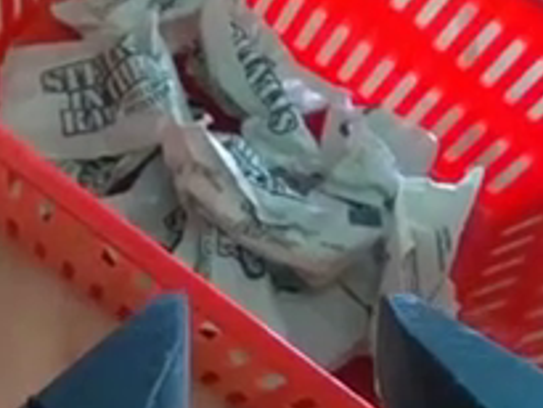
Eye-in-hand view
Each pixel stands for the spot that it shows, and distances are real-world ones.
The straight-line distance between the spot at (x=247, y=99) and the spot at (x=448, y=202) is 5.0 centimeters.
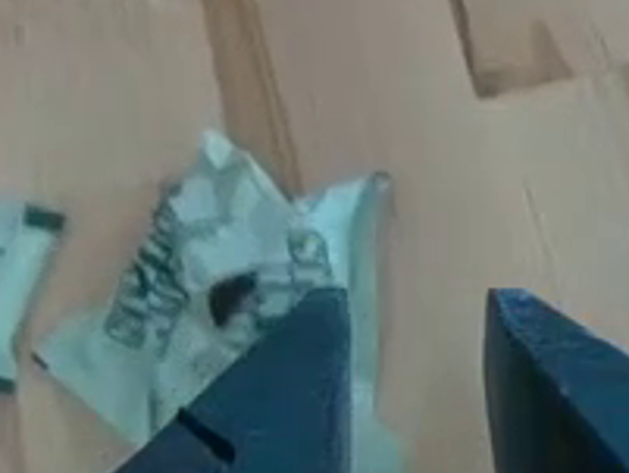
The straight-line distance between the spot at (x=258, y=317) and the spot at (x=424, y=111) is 4.7 centimeters.
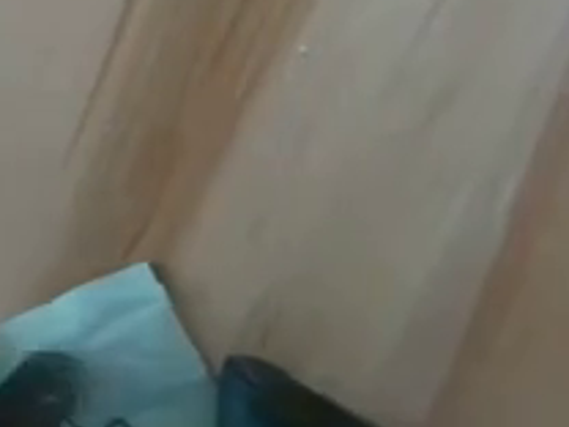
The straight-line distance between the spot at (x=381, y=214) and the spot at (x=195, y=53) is 2.7 centimeters.
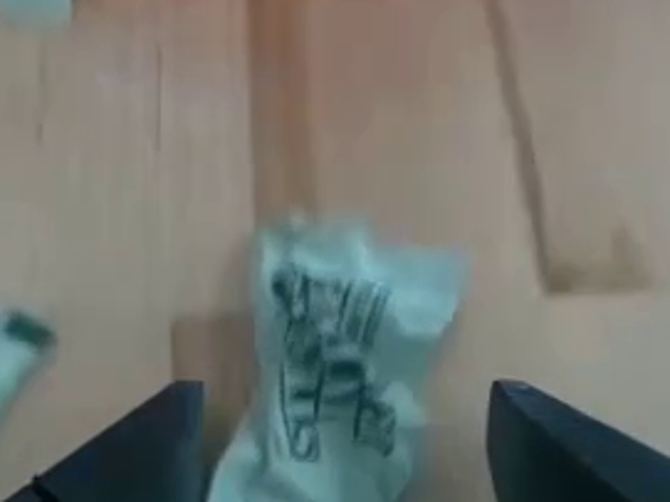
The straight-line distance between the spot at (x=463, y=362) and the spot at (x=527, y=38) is 6.4 centimeters.
